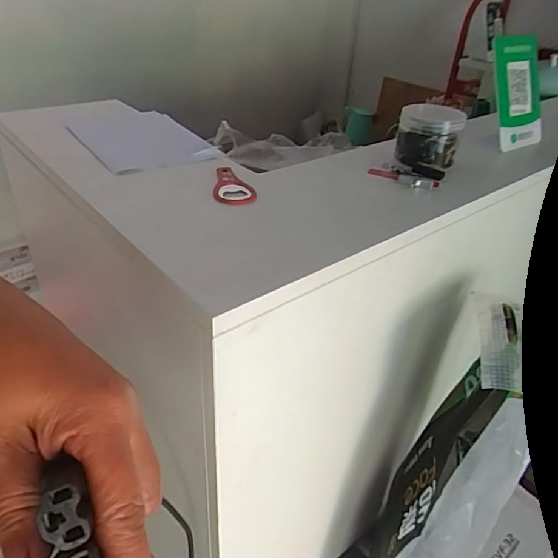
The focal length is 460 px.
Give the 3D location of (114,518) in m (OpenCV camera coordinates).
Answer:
(-0.061, 0.089, 0.172)

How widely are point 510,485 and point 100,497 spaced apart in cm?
55.2

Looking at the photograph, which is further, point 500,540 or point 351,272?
point 500,540

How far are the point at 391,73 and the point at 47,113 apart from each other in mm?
2152

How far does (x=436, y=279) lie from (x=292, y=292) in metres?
0.27

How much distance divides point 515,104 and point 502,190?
22.3cm

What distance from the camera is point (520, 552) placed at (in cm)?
108.3

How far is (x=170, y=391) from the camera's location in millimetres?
464

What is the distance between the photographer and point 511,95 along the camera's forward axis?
71.6 centimetres

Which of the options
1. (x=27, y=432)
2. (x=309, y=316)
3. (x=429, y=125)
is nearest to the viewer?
(x=27, y=432)

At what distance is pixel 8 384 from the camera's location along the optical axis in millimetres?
183

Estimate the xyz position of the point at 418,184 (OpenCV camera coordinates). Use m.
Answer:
(0.170, -0.115, 0.564)

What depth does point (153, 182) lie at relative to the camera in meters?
0.54

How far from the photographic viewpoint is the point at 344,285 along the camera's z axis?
44.0 centimetres

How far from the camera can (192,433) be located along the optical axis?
1.546ft

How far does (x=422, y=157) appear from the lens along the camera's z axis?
24.73 inches

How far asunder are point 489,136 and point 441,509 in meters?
0.57

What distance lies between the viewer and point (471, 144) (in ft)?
2.41

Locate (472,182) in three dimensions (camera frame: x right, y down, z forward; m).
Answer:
(0.251, -0.126, 0.602)

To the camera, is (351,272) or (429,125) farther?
(429,125)

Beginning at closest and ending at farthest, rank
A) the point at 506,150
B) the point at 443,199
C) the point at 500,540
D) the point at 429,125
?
the point at 443,199
the point at 429,125
the point at 506,150
the point at 500,540

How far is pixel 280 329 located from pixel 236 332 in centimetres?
5.1
